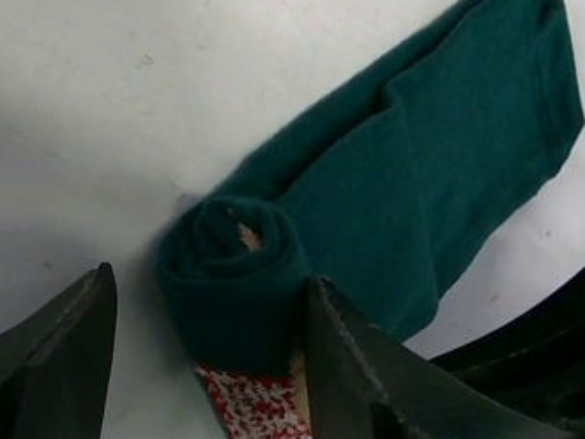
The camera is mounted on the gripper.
Query: For alignment with the long dark green knit sock, would you move the gripper left or right?
Result: right
Query: What's the along-axis gap between the gripper tips and the long dark green knit sock in inches? Leave out the unit.
Result: 1.8
